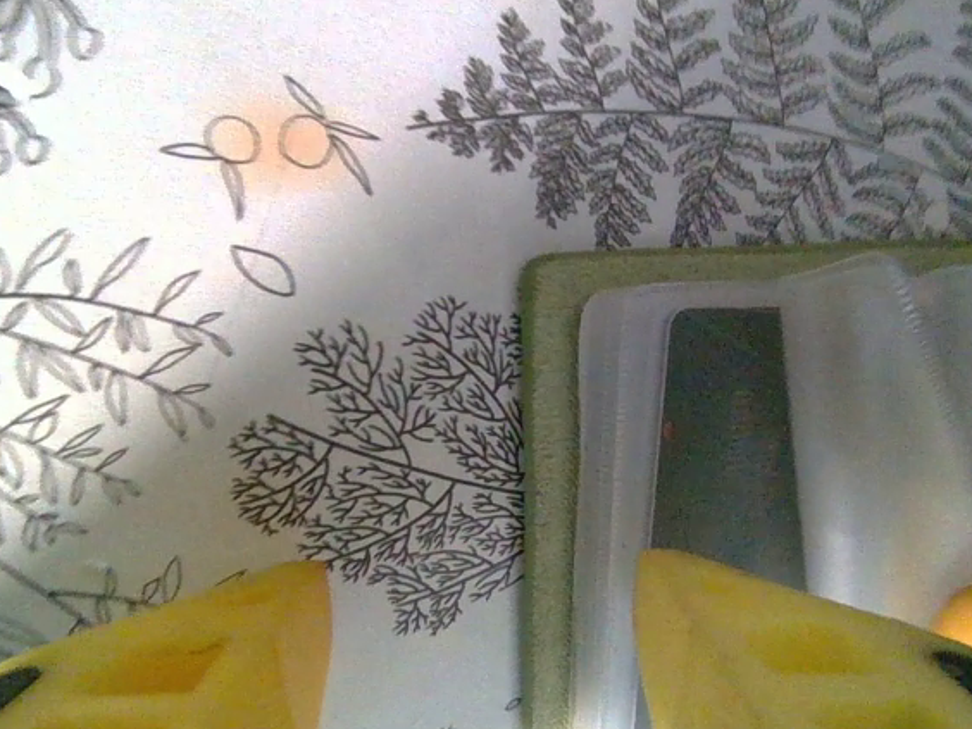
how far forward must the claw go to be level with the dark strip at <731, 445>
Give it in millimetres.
Approx. 20 mm

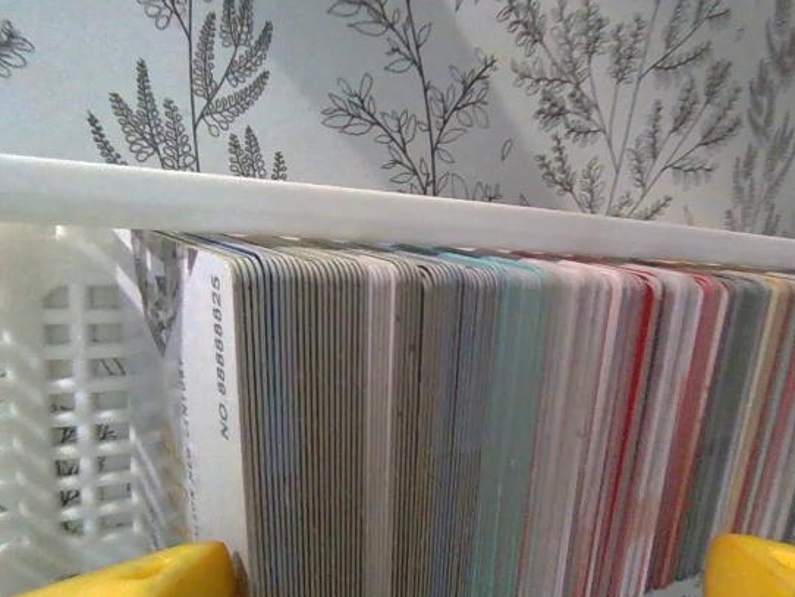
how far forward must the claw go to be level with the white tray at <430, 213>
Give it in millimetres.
Approx. 37 mm

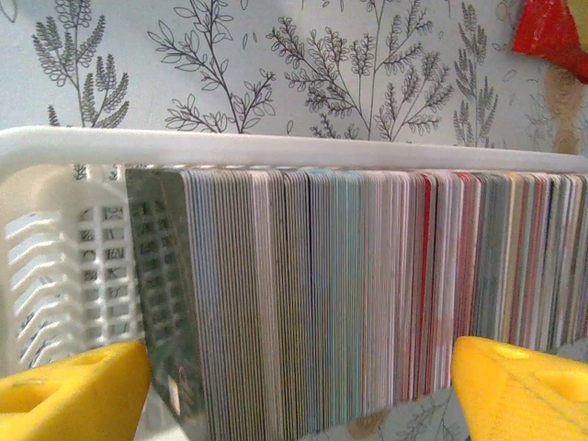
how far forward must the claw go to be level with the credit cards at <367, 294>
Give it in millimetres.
Approx. 24 mm

